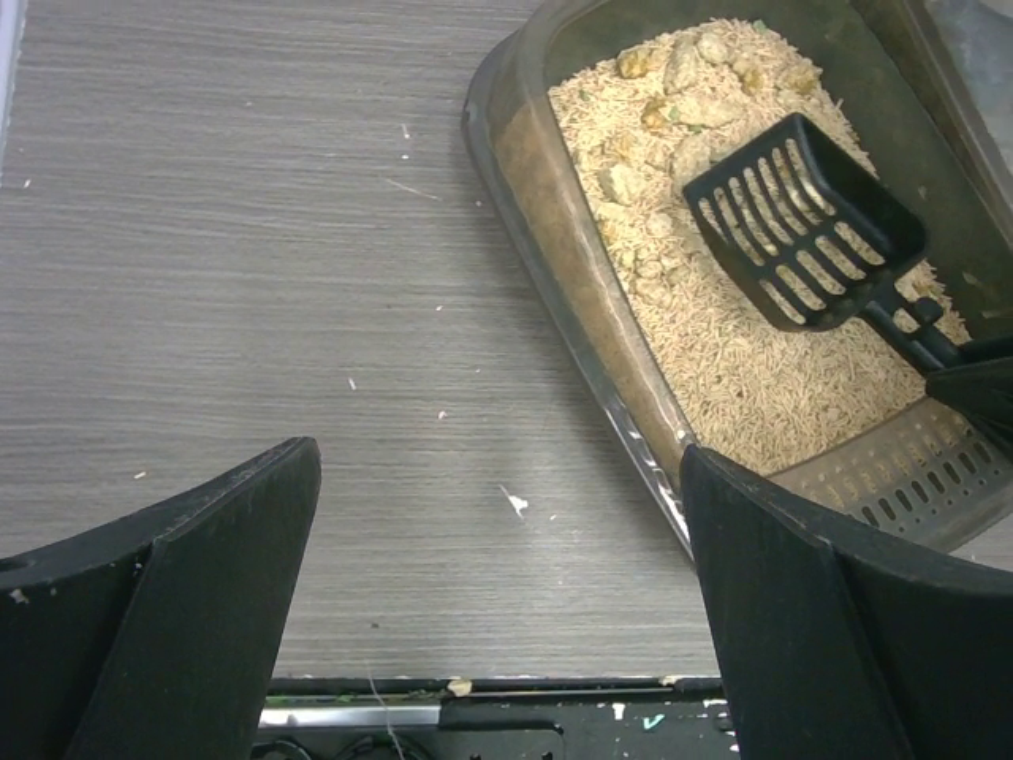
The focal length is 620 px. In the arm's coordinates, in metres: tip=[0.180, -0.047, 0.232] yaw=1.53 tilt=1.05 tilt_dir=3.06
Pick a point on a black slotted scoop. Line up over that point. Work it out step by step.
Black slotted scoop: at (800, 225)
Where the gripper would land: (470, 474)
Error right in the image: about 0.192 m
Error up in the image: about 0.147 m
Image right, in the arm's axes = (cos(yaw), sin(yaw)) = (cos(1.53), sin(1.53)) = (0.041, 0.999)
Image up, in the arm's axes = (-sin(yaw), cos(yaw)) = (-0.999, 0.041)
Move = error right * image right + error up * image up = 0.192 * (0.041, 0.999) + 0.147 * (-0.999, 0.041) = (-0.139, 0.198) m
Goal = tip + move = (0.180, -0.047) + (-0.139, 0.198) = (0.041, 0.151) m
Length of the move = sqrt((-0.139)^2 + 0.198^2) = 0.242 m
Lined up already (within 0.02 m)? 0.242 >= 0.02, so no
